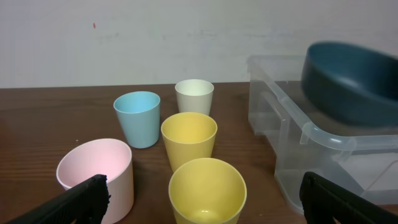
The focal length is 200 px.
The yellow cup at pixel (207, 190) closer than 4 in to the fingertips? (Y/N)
N
